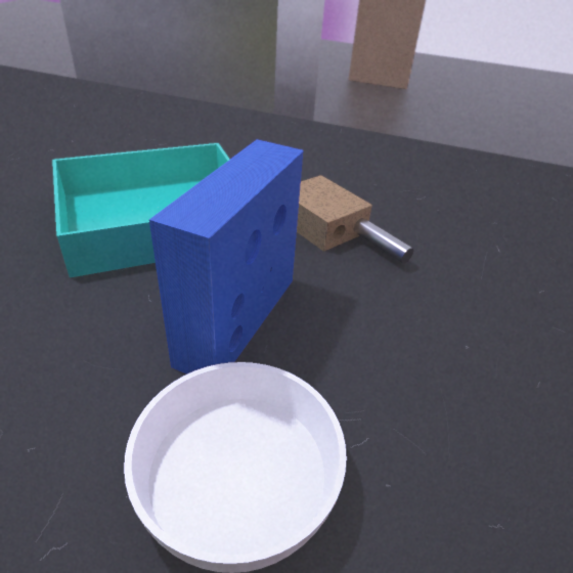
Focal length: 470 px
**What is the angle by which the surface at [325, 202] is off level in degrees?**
0°.

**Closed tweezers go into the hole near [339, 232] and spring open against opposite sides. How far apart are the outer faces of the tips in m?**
0.017 m.

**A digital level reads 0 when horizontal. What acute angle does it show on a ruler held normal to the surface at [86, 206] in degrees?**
90°.

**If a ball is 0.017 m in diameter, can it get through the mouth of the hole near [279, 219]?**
Yes.

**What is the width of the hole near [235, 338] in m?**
0.020 m.

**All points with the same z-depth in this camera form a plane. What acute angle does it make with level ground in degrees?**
51°.

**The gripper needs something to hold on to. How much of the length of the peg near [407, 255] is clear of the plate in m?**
0.065 m.

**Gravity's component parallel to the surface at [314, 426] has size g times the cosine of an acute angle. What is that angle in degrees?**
16°.

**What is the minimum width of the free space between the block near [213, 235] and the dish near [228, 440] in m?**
0.007 m.

